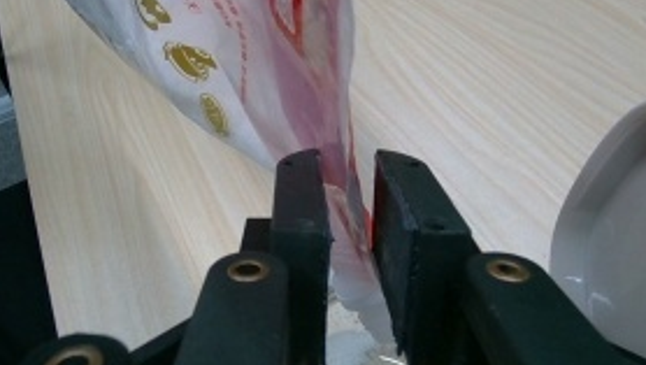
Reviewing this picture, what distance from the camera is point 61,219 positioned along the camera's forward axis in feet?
1.006

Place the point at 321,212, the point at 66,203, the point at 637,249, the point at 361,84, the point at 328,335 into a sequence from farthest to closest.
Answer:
1. the point at 361,84
2. the point at 66,203
3. the point at 328,335
4. the point at 637,249
5. the point at 321,212

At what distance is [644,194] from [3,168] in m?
1.303

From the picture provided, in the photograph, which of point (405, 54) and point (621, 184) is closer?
point (621, 184)

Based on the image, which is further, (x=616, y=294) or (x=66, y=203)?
(x=66, y=203)

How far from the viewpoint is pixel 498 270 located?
0.073 metres

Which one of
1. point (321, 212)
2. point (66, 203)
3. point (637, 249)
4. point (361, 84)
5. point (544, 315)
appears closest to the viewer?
point (544, 315)

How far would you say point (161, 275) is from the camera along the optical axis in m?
0.280

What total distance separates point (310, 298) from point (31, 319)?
36.2 cm

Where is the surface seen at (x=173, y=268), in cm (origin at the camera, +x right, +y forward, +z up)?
(-8.4, 28.1, -4.8)

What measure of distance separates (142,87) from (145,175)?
8.4 centimetres

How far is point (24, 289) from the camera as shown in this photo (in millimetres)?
372

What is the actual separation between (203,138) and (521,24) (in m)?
0.243

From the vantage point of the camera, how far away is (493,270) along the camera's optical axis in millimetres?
72

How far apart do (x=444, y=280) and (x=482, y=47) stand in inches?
12.41

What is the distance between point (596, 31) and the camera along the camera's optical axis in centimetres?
35.7

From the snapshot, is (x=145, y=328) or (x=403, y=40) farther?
(x=403, y=40)

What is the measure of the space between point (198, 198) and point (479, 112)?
185 millimetres

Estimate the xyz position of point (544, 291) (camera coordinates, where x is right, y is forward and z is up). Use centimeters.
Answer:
(2.9, 6.8, -1.4)

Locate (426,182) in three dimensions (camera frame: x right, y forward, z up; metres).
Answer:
(0.019, 0.092, 0.000)

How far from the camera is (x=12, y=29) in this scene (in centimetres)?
42.9

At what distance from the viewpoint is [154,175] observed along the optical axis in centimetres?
32.1

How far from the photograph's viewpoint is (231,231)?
29.1 cm
